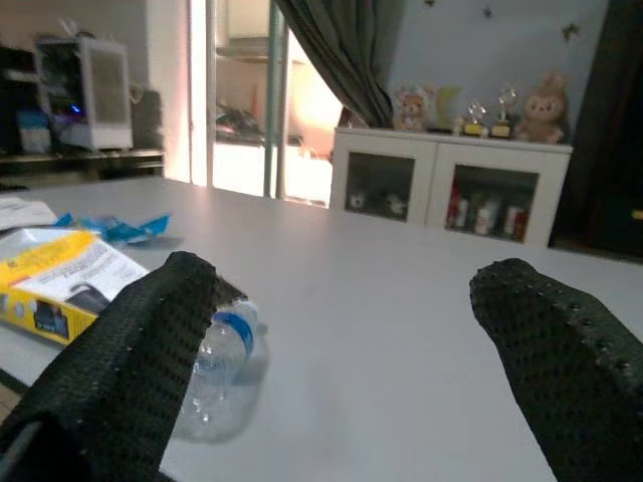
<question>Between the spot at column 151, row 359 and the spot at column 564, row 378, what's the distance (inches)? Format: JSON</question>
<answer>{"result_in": 2.8}</answer>
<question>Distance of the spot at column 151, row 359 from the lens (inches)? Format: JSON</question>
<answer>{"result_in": 2.7}</answer>
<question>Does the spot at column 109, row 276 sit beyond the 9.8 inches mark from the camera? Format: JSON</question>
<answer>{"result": true}</answer>
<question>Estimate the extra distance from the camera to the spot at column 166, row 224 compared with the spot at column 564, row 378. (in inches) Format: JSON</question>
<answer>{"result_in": 22.5}</answer>
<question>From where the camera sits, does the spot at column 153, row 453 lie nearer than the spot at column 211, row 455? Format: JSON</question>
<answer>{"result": true}</answer>
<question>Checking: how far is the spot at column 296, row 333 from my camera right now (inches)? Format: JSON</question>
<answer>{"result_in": 15.7}</answer>
